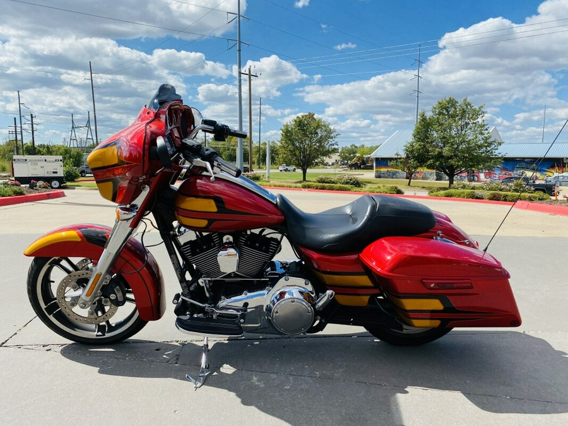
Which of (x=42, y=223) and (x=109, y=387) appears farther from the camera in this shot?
(x=42, y=223)

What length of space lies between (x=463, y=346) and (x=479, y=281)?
0.95 meters

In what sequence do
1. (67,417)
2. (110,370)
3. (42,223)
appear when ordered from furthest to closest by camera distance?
1. (42,223)
2. (110,370)
3. (67,417)

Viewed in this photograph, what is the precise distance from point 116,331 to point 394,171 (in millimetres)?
44974

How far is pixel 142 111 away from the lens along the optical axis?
2.52m

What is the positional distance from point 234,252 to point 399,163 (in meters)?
33.6

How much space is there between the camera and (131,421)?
6.95ft

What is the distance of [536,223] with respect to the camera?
8.88m

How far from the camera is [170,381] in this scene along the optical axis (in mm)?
2488

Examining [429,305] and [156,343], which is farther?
[156,343]

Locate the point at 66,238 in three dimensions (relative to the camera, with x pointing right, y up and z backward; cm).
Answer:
(-155, -18, -269)

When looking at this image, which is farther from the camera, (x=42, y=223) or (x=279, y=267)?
(x=42, y=223)

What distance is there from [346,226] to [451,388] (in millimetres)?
1263

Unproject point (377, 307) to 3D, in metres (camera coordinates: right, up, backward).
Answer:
(0.65, -0.65, -2.62)

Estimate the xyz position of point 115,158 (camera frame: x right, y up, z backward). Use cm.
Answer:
(-106, 35, -237)

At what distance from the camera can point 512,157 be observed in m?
40.0

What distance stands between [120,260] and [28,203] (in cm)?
1205

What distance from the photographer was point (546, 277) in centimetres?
471

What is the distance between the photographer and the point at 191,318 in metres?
2.55

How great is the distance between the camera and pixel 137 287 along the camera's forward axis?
267 centimetres

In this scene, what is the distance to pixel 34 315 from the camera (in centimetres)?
344

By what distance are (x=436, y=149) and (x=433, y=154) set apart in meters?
0.47

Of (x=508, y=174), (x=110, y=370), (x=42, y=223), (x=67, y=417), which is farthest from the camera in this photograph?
(x=508, y=174)
